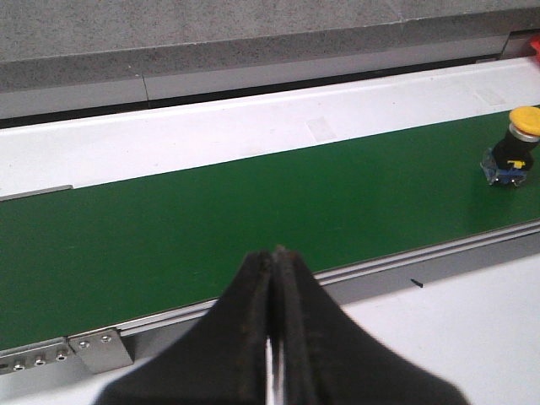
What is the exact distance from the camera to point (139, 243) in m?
0.36

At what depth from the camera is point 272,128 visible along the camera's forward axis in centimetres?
57.4

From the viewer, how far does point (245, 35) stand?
550mm

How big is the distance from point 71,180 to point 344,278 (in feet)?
1.13

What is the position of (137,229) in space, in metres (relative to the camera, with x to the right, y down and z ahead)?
(-0.118, 0.040, 0.370)

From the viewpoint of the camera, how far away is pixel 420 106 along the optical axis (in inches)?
24.24

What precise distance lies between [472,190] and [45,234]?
0.40 metres

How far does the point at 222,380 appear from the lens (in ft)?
0.20

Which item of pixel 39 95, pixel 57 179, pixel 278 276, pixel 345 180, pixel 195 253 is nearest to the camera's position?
pixel 278 276

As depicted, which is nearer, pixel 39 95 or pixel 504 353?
pixel 504 353

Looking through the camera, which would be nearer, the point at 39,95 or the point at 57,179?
the point at 57,179

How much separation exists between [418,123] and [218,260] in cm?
37.9

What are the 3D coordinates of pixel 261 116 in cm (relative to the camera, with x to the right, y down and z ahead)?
(-1.4, -9.7, 59.1)

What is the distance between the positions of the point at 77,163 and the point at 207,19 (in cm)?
25.9

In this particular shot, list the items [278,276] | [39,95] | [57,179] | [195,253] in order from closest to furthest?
[278,276], [195,253], [57,179], [39,95]

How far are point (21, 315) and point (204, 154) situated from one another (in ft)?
0.92

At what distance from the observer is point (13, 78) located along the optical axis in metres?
0.51

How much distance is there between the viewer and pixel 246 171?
16.56 inches

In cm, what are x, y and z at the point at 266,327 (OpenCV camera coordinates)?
(-0.1, 3.1, 8.9)

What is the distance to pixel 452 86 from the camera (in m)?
0.65

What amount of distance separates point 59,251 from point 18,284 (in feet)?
0.12

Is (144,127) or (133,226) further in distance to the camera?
(144,127)

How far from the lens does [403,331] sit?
1.259ft
